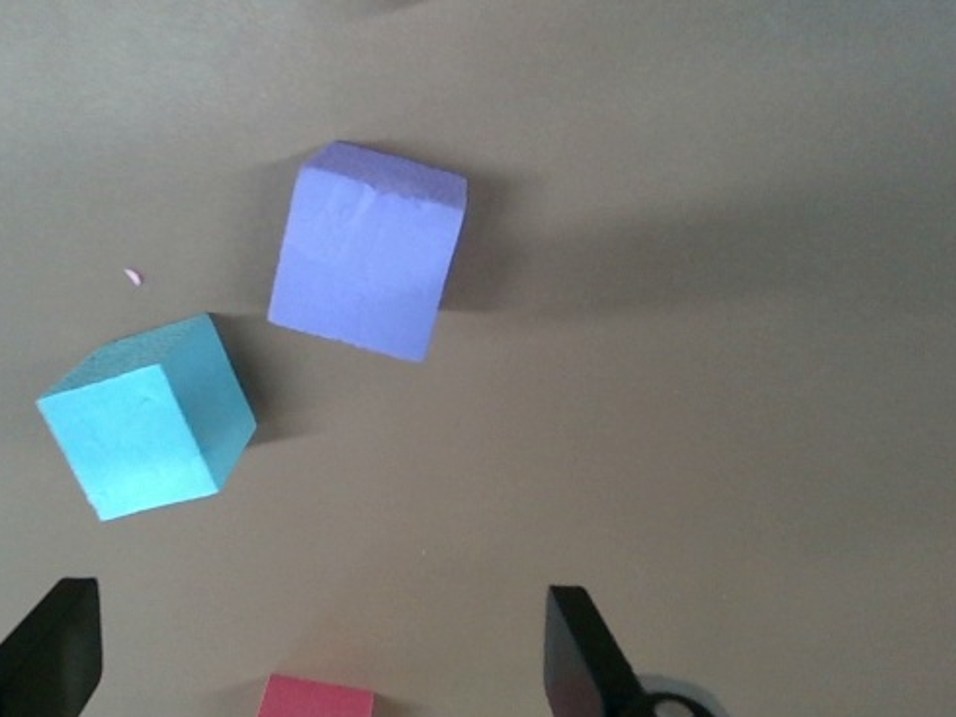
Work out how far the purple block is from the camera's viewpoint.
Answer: About 26.6 centimeters.
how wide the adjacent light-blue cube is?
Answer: Best guess: 8.0 centimeters.
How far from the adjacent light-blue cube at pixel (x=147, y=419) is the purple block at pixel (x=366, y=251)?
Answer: approx 11.5 centimeters
